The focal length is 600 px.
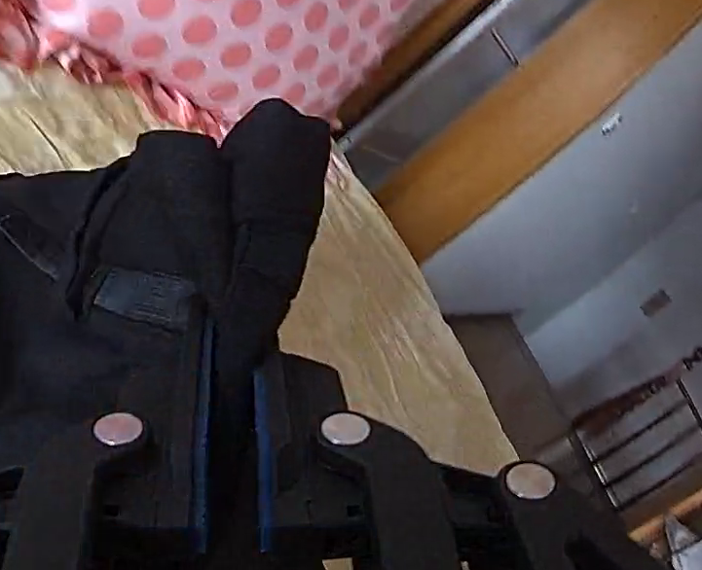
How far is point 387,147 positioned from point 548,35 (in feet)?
2.05

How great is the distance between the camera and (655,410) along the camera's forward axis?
392.7 cm

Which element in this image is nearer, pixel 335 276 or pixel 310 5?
pixel 310 5

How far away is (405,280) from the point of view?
27.62 inches

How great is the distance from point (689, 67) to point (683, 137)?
2.544 feet

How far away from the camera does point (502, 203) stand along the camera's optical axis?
181.6 cm

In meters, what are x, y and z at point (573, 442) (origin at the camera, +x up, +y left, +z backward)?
(-1.211, -1.678, -4.161)

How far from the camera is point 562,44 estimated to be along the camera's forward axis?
5.358ft

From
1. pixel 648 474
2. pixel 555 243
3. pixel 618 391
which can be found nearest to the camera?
pixel 555 243

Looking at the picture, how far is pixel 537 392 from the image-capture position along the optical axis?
3944 millimetres

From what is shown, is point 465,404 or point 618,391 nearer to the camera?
point 465,404

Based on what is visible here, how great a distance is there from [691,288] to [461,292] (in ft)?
8.28

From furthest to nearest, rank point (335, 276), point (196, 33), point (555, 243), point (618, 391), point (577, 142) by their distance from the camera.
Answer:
point (618, 391), point (555, 243), point (577, 142), point (335, 276), point (196, 33)

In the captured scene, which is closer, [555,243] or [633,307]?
[555,243]

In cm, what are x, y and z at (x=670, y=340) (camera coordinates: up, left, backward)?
(-53.9, -249.8, -419.8)

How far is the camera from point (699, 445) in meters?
3.70

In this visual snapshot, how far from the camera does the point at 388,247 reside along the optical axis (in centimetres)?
71.8

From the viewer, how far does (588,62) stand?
160.4 centimetres

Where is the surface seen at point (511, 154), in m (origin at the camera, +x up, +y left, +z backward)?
(0.373, -0.492, -1.732)

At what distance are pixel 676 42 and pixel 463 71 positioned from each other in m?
0.67

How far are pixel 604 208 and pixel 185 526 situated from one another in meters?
2.85

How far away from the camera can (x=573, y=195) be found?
216.6 centimetres

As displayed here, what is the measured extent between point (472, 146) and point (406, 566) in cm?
181.4
